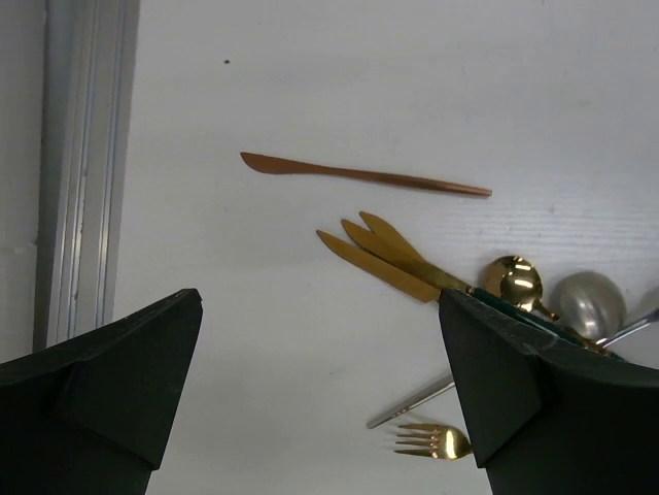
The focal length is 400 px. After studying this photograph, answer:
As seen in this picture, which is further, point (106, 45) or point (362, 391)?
point (106, 45)

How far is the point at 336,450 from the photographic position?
1.014 feet

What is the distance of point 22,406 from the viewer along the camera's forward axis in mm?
66

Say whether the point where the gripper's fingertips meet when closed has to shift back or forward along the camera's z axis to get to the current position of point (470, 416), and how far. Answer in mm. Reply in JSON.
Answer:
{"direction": "back", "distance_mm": 30}

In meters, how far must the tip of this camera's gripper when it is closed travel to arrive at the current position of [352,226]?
0.182

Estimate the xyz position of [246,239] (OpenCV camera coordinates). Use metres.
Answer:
(-0.073, -0.011, 0.343)

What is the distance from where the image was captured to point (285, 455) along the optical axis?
12.39 inches

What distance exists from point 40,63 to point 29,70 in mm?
23

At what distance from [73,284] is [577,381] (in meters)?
0.440

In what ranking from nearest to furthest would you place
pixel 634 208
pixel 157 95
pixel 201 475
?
pixel 634 208
pixel 201 475
pixel 157 95

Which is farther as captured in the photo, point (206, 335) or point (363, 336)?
point (206, 335)

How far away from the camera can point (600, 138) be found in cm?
30.7

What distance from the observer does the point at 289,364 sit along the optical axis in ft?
1.061

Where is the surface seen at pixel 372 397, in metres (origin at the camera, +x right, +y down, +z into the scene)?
(0.031, 0.111, 0.310)

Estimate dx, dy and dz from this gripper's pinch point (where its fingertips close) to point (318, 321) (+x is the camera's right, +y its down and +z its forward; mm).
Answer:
(-5, 38, 175)

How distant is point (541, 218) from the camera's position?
0.306 metres

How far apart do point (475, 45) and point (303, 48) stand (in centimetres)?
14.8

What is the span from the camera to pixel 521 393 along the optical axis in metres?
0.086

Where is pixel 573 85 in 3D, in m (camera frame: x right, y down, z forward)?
(0.190, -0.133, 0.315)

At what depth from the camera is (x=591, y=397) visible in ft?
0.205

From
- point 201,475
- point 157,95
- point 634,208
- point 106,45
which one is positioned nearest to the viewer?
point 634,208

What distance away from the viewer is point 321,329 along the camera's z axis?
32.3 cm

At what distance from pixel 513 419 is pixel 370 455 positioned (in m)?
0.244

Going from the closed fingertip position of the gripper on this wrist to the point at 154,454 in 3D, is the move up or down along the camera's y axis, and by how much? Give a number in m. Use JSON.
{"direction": "down", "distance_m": 0.041}

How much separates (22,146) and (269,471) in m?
0.420

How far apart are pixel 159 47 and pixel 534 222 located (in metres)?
0.374

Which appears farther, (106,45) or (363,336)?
(106,45)
